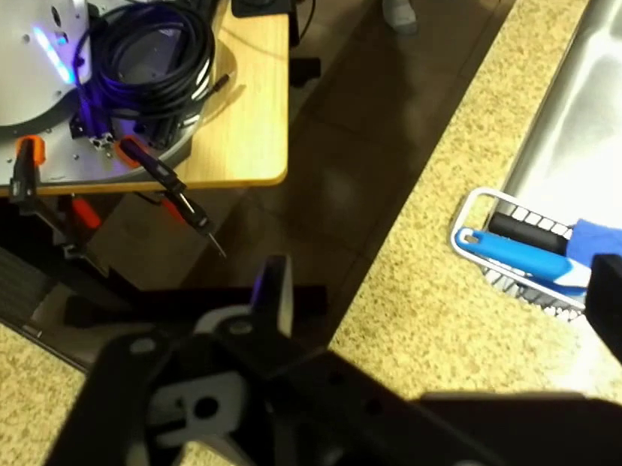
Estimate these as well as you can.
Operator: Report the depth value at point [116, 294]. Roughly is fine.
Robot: About 128 centimetres.
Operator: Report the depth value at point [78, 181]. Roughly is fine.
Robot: About 66 centimetres.
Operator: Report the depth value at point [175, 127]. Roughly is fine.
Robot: About 67 centimetres.
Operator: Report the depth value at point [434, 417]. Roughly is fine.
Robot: About 8 centimetres.
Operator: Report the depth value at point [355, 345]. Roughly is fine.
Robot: About 56 centimetres.
